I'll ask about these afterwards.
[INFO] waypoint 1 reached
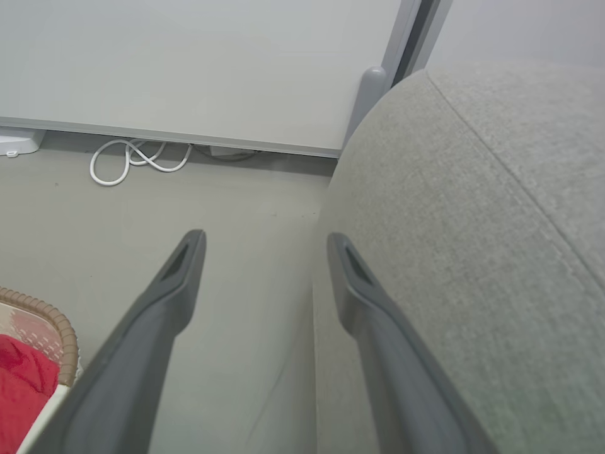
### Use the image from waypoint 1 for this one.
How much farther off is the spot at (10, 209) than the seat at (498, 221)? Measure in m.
Around 0.364 meters.

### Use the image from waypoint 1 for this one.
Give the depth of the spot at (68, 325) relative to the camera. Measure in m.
Around 0.233 meters.

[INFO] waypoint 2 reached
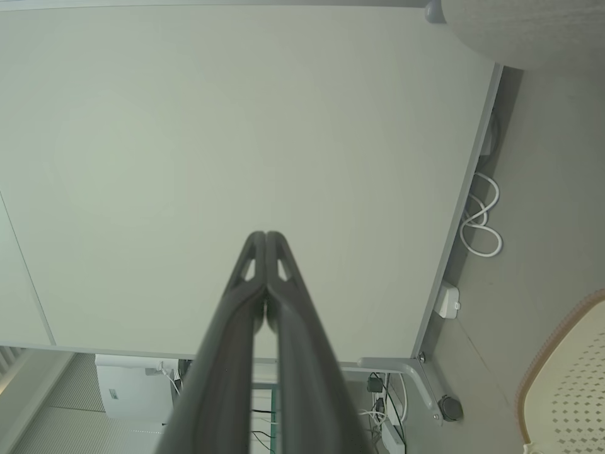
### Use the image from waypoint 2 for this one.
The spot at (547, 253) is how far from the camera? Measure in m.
Around 0.640 meters.

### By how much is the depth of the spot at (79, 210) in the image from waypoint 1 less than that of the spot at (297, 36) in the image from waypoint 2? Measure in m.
0.094 meters.

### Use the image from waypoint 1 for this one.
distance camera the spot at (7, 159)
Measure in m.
Around 0.570 meters.

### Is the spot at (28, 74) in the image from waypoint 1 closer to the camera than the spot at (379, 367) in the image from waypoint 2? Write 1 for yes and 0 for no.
1

